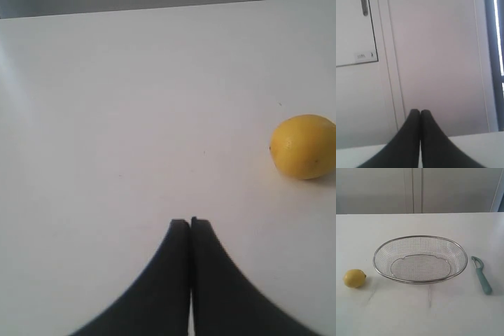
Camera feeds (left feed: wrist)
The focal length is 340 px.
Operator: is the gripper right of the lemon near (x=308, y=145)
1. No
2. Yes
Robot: 1. No
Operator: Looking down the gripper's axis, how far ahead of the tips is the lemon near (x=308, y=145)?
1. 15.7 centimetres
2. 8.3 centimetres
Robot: 1. 15.7 centimetres
